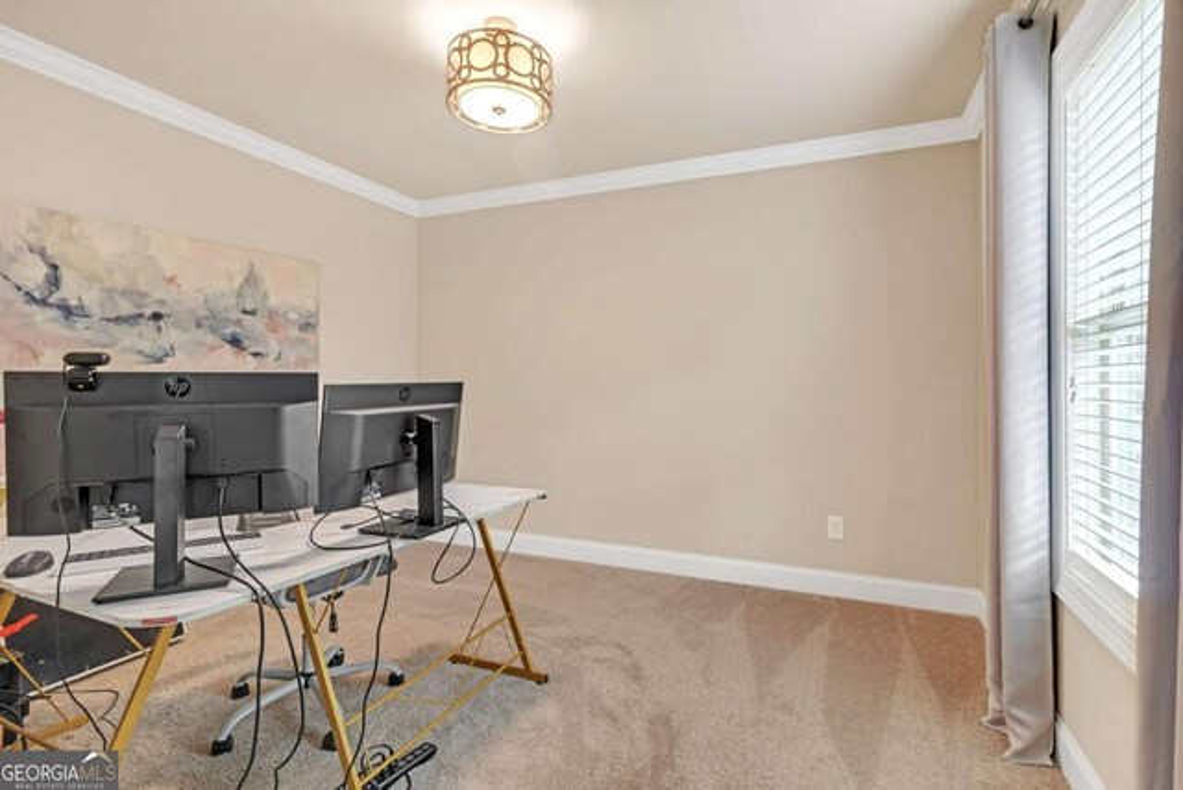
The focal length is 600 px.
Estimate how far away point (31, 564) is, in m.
1.510
